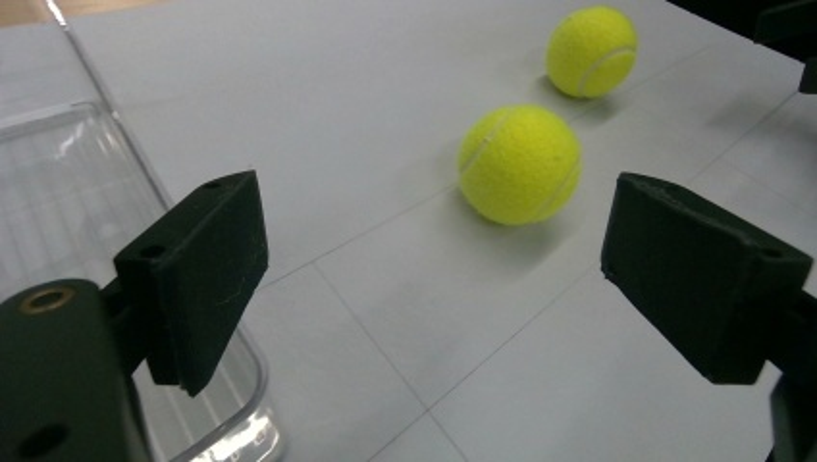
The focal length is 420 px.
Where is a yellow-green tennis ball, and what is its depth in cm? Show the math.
Position in the image: (594, 39)
Opposite edges: (548, 51), (636, 51)
Apparent span = 636 − 548 = 88 px
True span ≈ 6.3 cm
Depth = focal length × true span ÷ apparent span = 420 × 6.3 ÷ 88 = 30.1 cm
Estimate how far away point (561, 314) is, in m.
0.217
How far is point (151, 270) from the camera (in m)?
0.064
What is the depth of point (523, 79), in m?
0.353
